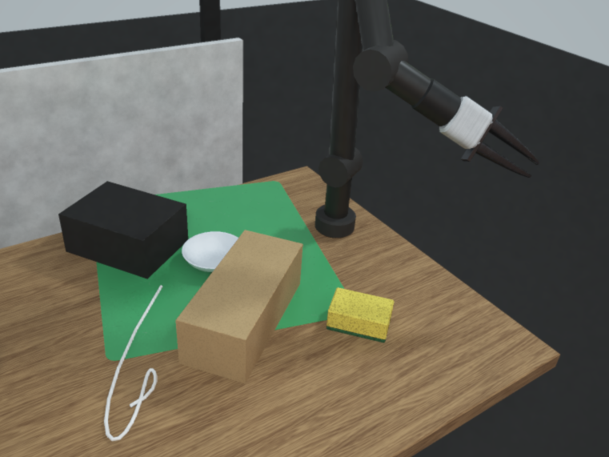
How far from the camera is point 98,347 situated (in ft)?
2.81

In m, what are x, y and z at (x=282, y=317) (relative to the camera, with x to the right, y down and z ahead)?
(-0.033, 0.138, 0.932)

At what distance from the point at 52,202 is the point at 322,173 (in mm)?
691

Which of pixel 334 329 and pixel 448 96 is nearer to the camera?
pixel 448 96

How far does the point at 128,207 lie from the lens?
40.18 inches

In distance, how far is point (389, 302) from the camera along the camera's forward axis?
91.7cm

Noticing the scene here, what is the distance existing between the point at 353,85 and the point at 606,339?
1.74 m

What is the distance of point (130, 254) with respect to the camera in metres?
0.97

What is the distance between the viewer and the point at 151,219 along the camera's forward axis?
3.263 ft

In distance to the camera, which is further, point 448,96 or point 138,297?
point 138,297

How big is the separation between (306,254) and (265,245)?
14.5cm

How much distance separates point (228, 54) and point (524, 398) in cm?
141.9

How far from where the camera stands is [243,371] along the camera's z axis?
0.81 metres

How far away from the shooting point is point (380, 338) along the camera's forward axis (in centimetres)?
89.7

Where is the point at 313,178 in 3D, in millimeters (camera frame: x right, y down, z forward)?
(19, -108, 1304)

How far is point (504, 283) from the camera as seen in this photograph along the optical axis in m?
2.46

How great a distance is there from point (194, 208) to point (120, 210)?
0.19 m

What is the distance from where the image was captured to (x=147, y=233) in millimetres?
962

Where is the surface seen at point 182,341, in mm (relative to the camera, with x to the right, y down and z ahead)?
(-165, 152, 812)

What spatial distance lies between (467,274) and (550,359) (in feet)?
5.35
